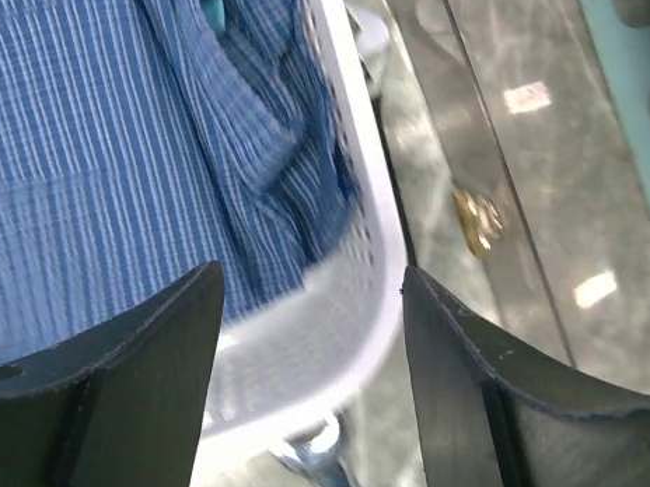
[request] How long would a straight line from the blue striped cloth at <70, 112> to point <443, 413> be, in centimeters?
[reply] That's roughly 23.6 cm.
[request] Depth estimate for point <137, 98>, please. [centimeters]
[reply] It's roughly 26.4 cm from the lens.
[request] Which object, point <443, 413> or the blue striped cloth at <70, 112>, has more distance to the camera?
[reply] The blue striped cloth at <70, 112> is further away.
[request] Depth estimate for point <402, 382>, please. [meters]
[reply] About 0.339 m.
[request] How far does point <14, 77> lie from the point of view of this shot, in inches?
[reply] I'd say 10.2 in.
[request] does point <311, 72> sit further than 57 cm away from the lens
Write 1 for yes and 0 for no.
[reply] 0
